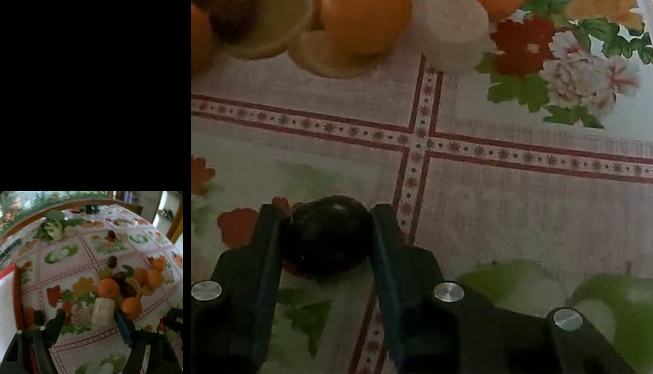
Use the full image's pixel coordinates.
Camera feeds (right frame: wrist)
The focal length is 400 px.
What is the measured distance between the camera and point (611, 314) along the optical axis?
0.123 m

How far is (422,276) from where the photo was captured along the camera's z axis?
0.305 ft

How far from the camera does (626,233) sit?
133mm

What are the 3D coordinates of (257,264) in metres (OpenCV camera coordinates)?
(-0.037, 0.019, 0.086)

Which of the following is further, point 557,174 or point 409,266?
point 557,174

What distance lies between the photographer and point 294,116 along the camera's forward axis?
144mm

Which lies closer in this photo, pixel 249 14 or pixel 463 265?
pixel 463 265

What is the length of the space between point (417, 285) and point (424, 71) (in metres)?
0.093

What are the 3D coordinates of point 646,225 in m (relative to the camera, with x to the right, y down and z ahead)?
(0.086, 0.018, 0.134)

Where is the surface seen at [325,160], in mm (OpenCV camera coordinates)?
(-34, -9, 139)

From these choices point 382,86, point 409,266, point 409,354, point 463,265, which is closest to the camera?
point 409,354

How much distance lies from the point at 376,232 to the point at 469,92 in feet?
0.232

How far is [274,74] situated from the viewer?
0.491 feet

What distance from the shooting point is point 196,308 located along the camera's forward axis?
0.069 m

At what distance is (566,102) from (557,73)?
0.014 m

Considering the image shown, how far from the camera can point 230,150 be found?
0.452 feet

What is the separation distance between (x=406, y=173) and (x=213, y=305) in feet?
0.270

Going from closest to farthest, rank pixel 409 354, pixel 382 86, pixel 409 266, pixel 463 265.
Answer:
pixel 409 354, pixel 409 266, pixel 463 265, pixel 382 86

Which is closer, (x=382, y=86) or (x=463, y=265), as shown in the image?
(x=463, y=265)

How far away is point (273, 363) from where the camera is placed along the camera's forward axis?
0.374ft

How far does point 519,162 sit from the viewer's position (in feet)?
0.466

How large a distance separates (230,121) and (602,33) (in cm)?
16.9

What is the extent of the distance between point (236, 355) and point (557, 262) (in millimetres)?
103
